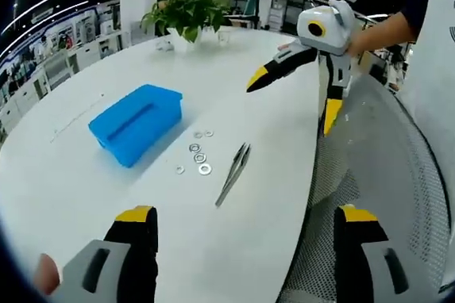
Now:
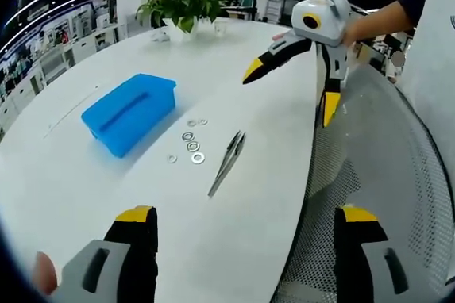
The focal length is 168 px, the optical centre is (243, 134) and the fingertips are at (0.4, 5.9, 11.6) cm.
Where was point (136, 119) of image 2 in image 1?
[144, 130]
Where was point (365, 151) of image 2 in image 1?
[366, 160]
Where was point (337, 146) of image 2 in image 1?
[339, 156]
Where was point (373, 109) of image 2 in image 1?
[374, 116]
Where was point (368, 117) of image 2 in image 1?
[369, 126]
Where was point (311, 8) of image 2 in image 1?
[316, 16]
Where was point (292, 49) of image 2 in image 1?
[298, 58]
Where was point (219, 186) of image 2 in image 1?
[226, 196]
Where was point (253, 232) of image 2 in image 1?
[258, 240]
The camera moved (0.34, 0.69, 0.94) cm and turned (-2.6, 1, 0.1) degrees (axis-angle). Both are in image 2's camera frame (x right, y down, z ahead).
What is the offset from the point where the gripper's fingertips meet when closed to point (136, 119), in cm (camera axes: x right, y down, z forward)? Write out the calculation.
Same point in image 1: (144, 130)
Lens distortion: too large to triangulate
Depth: about 21.9 cm
Right of the camera: about -16.6 cm
Down from the camera: about -2.3 cm
From the fingertips = (right, down, depth) - fingertips = (-16.6, -2.3, 21.9) - (0.4, 5.9, 11.6) = (-17.0, -8.2, 10.3) cm
Is that point where the fingertips would close? no
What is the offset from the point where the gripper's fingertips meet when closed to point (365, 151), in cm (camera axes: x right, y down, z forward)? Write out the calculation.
Same point in image 1: (366, 160)
Lens distortion: too large to triangulate
Depth: about 21.4 cm
Right of the camera: about 19.4 cm
Down from the camera: about 2.7 cm
From the fingertips = (right, down, depth) - fingertips = (19.4, 2.7, 21.4) - (0.4, 5.9, 11.6) = (19.0, -3.2, 9.8) cm
Is that point where the fingertips would close? no
